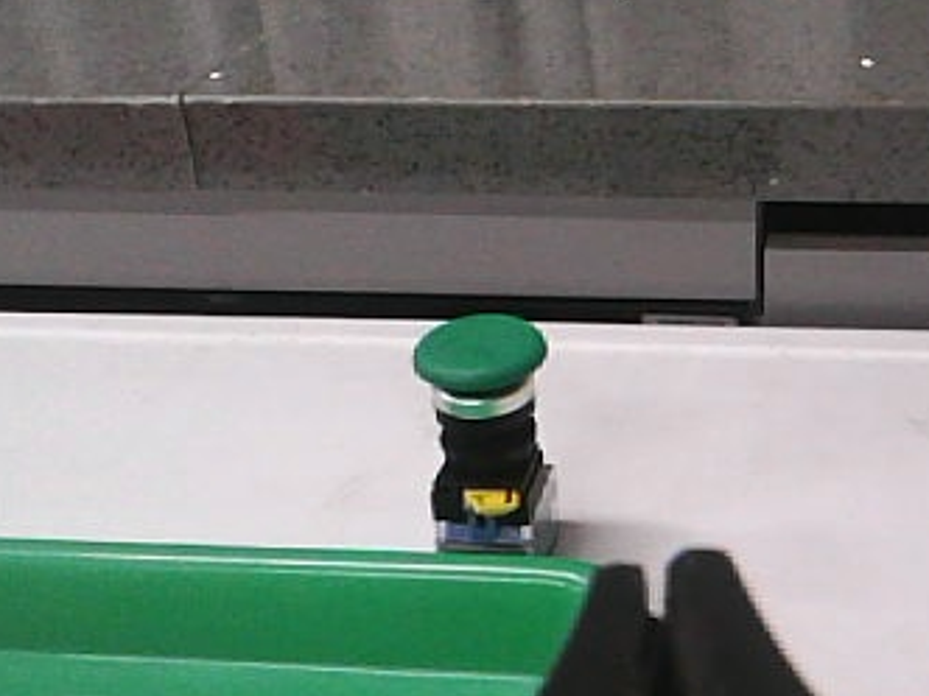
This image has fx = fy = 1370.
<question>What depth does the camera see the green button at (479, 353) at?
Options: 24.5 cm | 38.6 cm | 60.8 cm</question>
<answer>38.6 cm</answer>
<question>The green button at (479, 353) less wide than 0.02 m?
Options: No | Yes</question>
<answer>No</answer>
